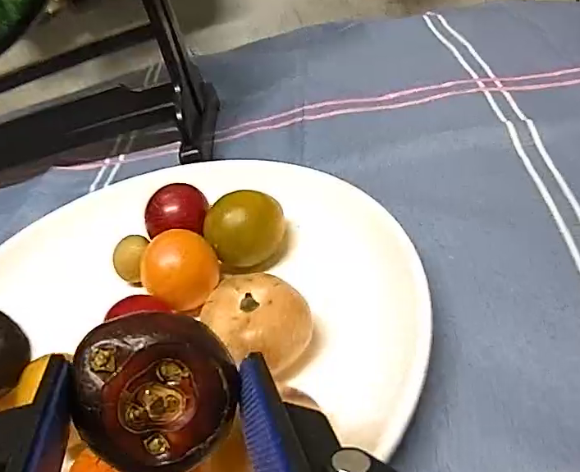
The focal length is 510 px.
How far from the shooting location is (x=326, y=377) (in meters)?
0.192

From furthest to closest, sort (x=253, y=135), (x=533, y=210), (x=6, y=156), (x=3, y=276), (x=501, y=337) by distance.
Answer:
(x=6, y=156)
(x=253, y=135)
(x=3, y=276)
(x=533, y=210)
(x=501, y=337)

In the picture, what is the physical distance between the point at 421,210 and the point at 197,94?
0.206 meters

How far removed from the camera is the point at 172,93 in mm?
378

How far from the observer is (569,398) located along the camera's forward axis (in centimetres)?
16.1

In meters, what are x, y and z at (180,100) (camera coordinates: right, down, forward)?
(-0.075, -0.097, 0.346)

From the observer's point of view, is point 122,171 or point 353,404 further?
point 122,171

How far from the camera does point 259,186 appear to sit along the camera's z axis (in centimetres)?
27.9

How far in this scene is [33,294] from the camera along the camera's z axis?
26.7 cm

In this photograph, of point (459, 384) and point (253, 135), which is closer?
point (459, 384)

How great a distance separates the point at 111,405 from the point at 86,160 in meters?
0.362

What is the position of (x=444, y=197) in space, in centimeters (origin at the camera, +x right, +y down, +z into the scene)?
(8.4, -2.0, 26.2)

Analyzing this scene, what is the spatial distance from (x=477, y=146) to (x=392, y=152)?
2.12 inches

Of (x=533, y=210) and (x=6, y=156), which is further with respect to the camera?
(x=6, y=156)

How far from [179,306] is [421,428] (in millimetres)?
120

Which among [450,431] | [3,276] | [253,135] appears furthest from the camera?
[253,135]

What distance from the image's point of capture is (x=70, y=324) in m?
0.247

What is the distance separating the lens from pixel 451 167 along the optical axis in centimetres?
27.8

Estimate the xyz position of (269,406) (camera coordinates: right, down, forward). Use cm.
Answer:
(-0.3, 3.4, 9.9)

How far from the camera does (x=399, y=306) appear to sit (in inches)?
7.44

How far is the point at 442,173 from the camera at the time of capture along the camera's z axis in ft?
0.905

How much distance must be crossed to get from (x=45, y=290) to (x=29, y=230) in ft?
0.148

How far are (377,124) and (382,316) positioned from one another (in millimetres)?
174
